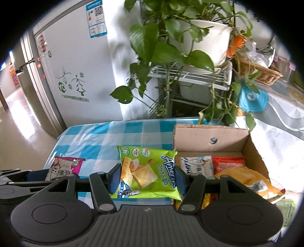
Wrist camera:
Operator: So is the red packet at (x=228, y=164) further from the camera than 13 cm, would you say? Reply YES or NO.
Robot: YES
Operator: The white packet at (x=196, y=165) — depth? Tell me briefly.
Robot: 25.0 cm, roughly.
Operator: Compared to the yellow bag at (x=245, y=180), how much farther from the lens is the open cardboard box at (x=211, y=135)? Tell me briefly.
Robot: That's about 13.3 cm.
